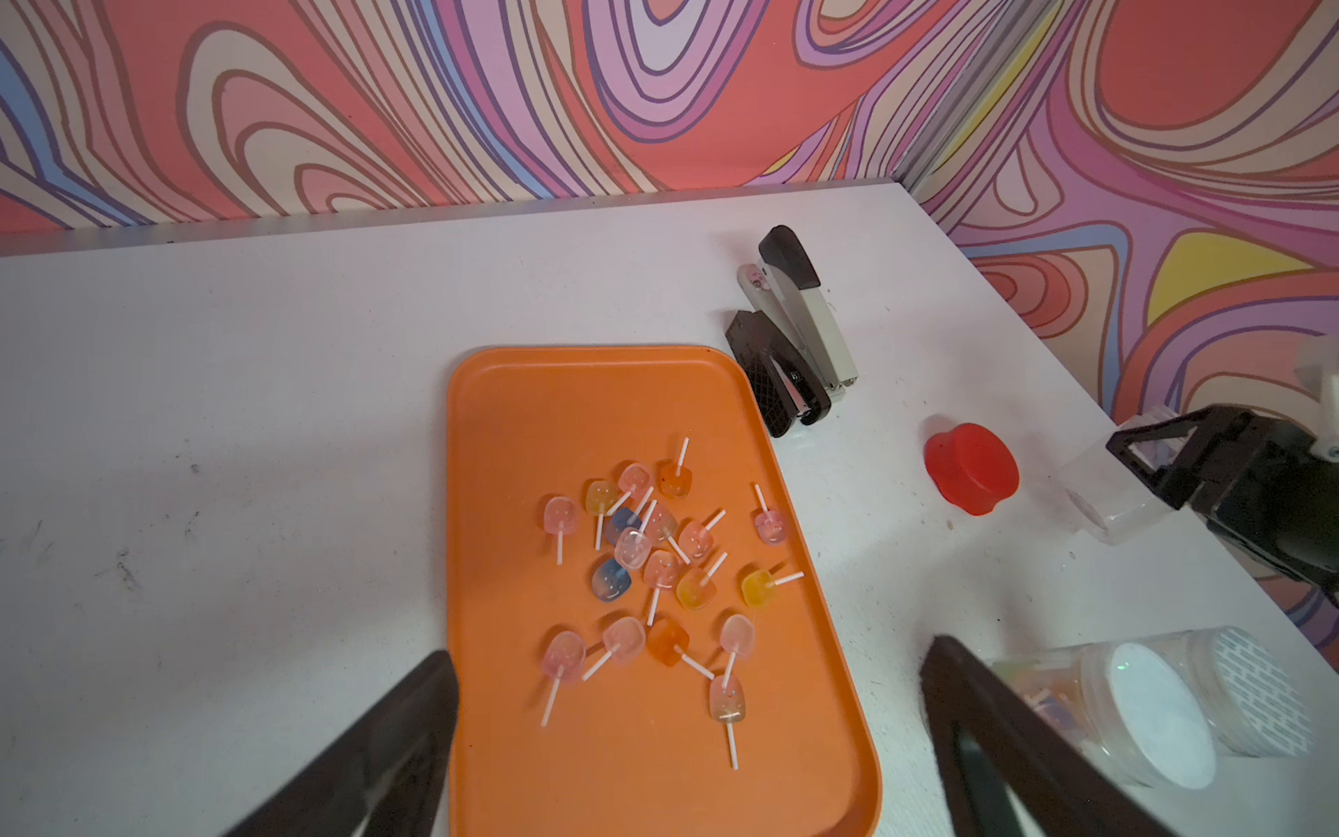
How broad is the stapler located at x=788, y=344 (centimetres)? Just the number. Answer: 9.2
So how far is the lid located at x=1160, y=713 from the orange tray located at x=551, y=413 (centimetres)? Just the number. Answer: 35.3
The lid located at x=1160, y=713 or the stapler located at x=788, y=344: which one is nearer the camera? Answer: lid
